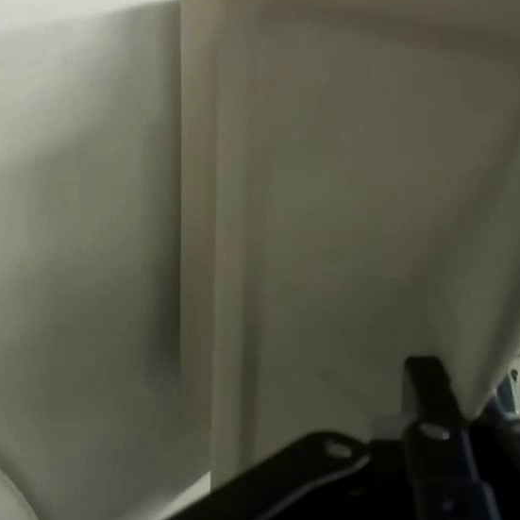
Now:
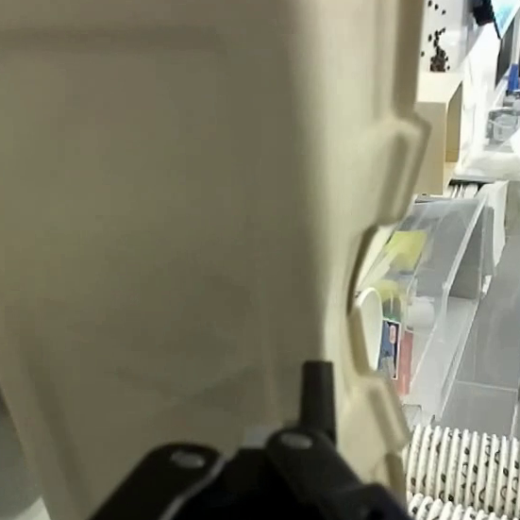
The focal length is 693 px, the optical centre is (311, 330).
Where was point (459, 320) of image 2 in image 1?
out of view
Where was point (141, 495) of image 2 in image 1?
on the gripper
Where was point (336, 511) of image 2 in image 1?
on the gripper
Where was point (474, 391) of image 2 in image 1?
out of view
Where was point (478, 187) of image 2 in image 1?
out of view
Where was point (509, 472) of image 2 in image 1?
out of view
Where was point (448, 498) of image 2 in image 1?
out of view
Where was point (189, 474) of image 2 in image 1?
on the gripper
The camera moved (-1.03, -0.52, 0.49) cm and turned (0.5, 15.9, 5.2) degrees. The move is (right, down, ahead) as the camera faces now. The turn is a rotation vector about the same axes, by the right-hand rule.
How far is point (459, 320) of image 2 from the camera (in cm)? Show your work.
In image 1: out of view, so can't triangulate
Depth ≈ 110.5 cm
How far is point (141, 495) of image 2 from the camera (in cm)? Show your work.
In image 1: it moves with the camera, so can't triangulate
Depth ≈ 10.6 cm
